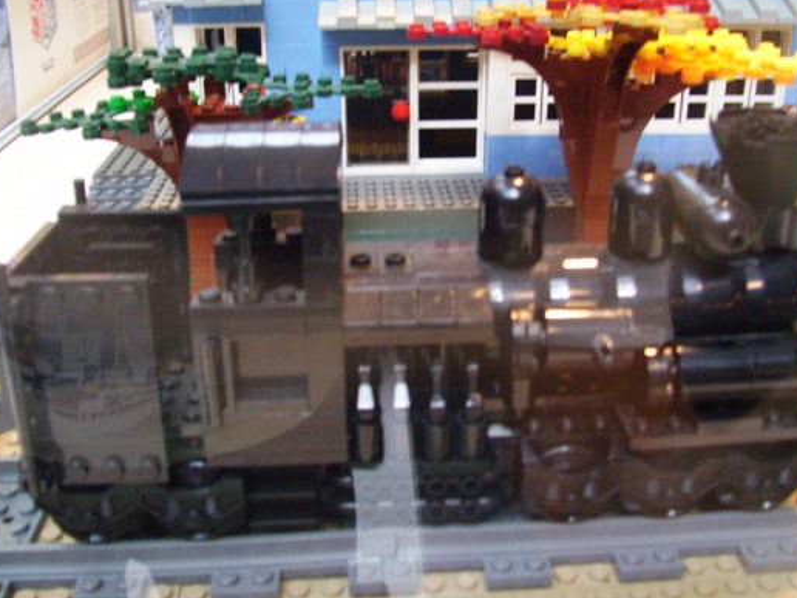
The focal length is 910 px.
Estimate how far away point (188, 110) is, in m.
0.28
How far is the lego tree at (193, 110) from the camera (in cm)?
33.5
